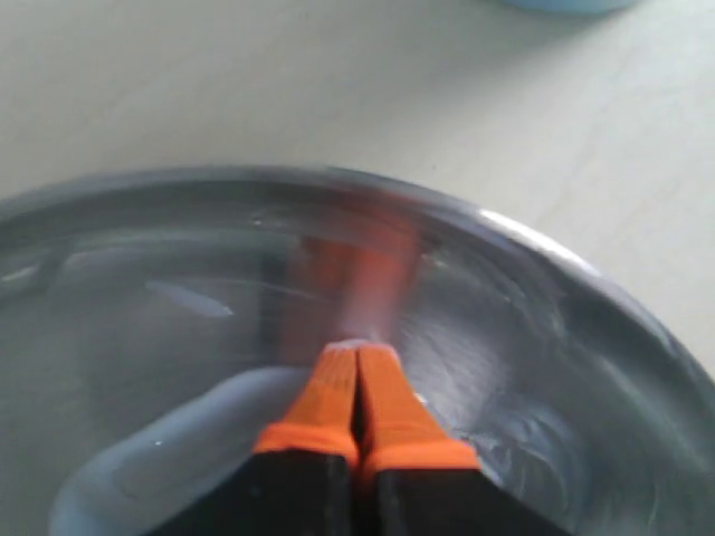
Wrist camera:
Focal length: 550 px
Q: Length of the straight line joining the point at (x=382, y=514) and the point at (x=112, y=233)? Give it in mm.
A: Approximately 88 millimeters.
Q: Compared to the point at (x=382, y=514), how much farther from the lens is the point at (x=706, y=485)? Give it in mm.
A: The point at (x=706, y=485) is 73 millimeters farther back.
Q: What's the straight distance from the point at (x=682, y=410) over to the point at (x=706, y=485)? Give it in mm.
A: That's roughly 20 millimeters.
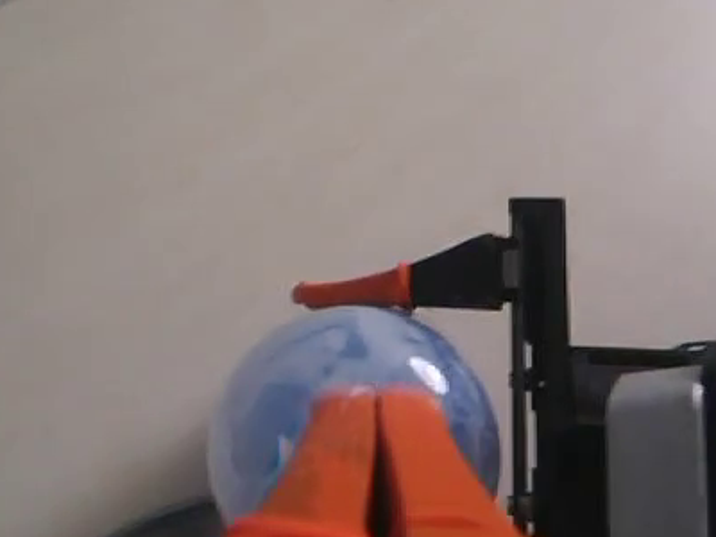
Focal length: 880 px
Q: Length of the straight line joining the point at (x=596, y=183) and the point at (x=466, y=256)? Give it in mm.
A: Approximately 242 millimeters.
Q: What's the straight distance from the point at (x=208, y=142) over to the point at (x=330, y=491)? Give it in mm.
A: That's roughly 416 millimeters.
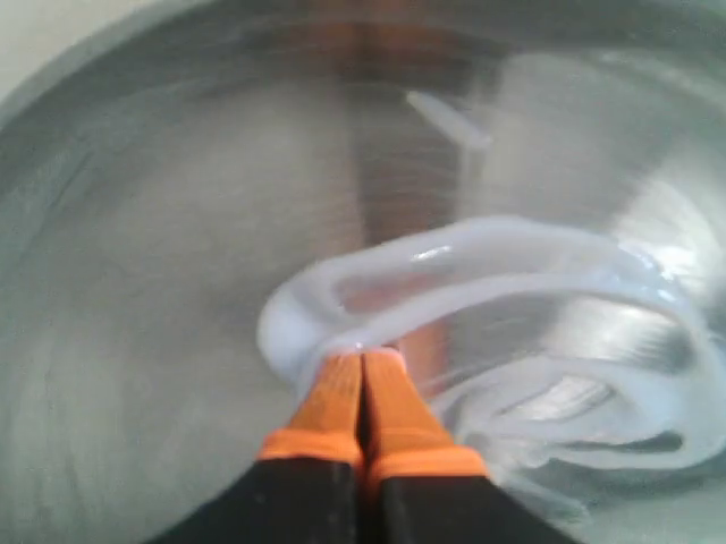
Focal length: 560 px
Q: Length of the straight line joining the point at (x=419, y=236) and the point at (x=393, y=234)? Give it in mm.
A: Approximately 6 millimeters.
Q: What's the straight distance from the point at (x=642, y=128) over to the point at (x=300, y=74)? Give it in mm.
A: That's roughly 68 millimeters.
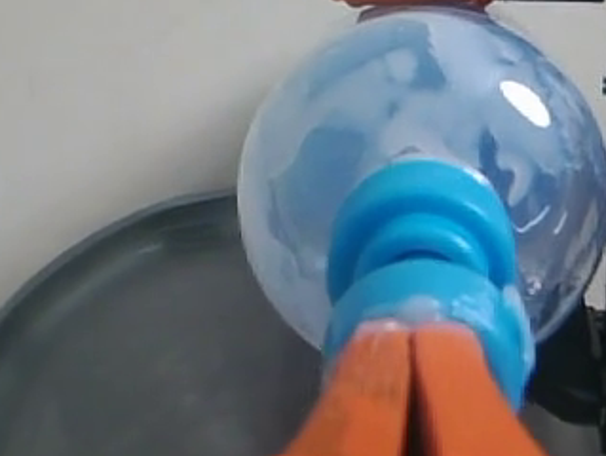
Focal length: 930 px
Q: Length of the straight line joining the point at (x=23, y=113) and the point at (x=139, y=251)? Give it in mm.
A: Approximately 74 millimeters.
Q: What's the straight distance from the point at (x=50, y=449) over to the point at (x=23, y=316)? Give it in mm.
A: That's roughly 50 millimeters.
